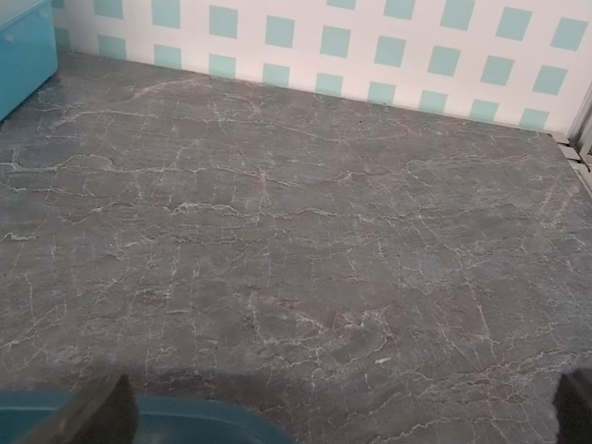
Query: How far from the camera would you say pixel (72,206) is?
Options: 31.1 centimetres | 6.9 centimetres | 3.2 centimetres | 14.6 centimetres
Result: 31.1 centimetres
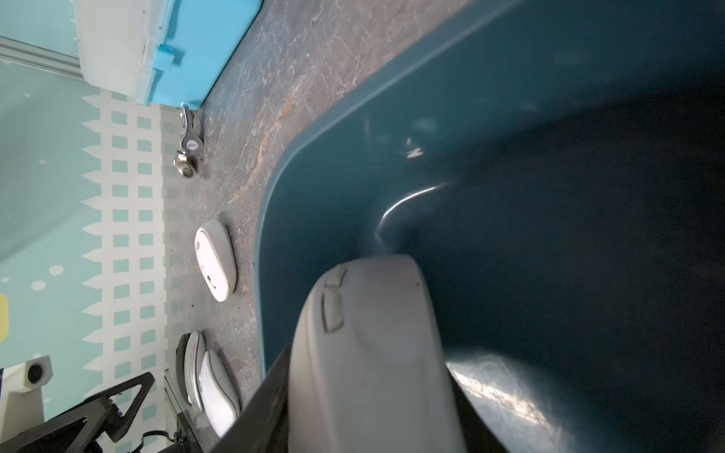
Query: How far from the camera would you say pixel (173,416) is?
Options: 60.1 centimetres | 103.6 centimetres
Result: 60.1 centimetres
